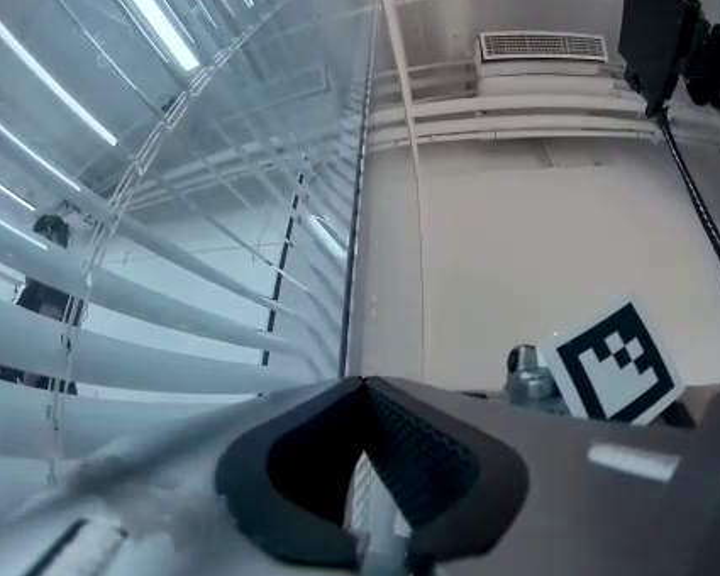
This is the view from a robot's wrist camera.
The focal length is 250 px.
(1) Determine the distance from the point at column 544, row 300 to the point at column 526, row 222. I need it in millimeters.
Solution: 521
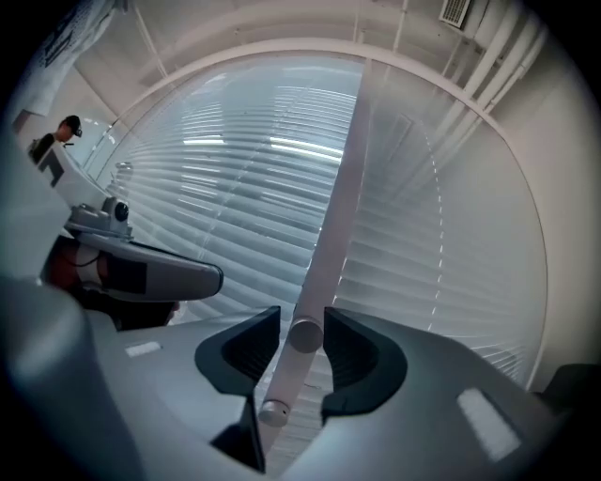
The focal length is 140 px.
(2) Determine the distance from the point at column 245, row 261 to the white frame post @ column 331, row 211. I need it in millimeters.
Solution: 125
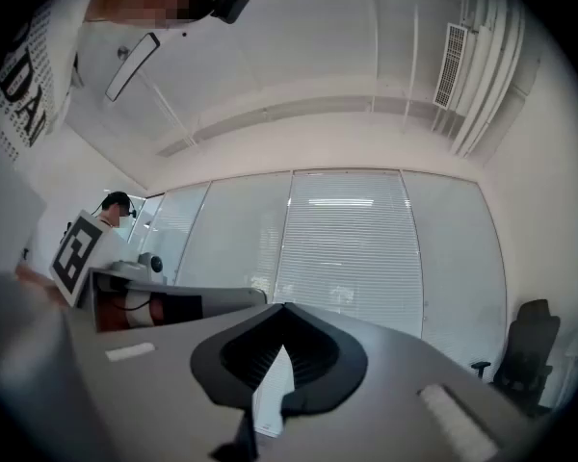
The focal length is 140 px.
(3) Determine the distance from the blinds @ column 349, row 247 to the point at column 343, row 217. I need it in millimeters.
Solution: 247
